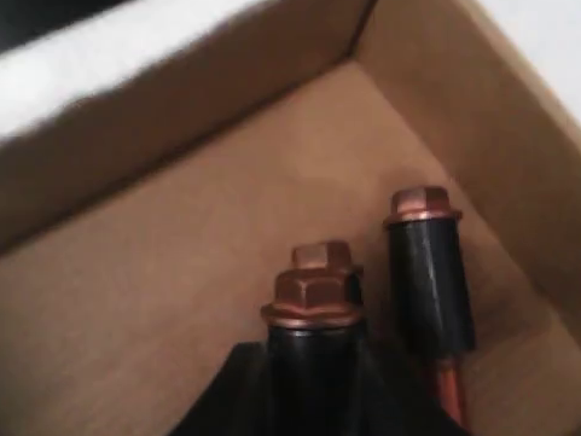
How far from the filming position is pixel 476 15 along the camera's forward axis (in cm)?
13.9

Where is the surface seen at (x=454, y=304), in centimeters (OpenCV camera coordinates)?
(4.0, 2.1, 14.6)

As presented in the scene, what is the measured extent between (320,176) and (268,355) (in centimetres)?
7.6

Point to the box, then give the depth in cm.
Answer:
[102, 157], 15.1 cm

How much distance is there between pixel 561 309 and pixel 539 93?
6.9 cm

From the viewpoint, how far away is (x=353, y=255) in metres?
0.168

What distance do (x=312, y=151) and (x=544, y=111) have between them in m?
0.064

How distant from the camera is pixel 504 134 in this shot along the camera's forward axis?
0.152 meters

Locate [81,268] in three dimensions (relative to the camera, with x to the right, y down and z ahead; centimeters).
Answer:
(-5.5, 1.3, 15.8)

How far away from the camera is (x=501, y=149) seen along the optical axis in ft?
0.510

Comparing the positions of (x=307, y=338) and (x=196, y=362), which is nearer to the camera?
(x=307, y=338)

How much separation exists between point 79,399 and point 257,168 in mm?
76

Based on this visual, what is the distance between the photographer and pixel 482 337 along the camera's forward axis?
0.555 feet

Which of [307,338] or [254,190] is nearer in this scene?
[307,338]

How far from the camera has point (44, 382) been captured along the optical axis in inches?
5.96

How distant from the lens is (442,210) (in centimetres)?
14.9

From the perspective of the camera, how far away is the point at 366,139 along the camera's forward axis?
17.7 cm
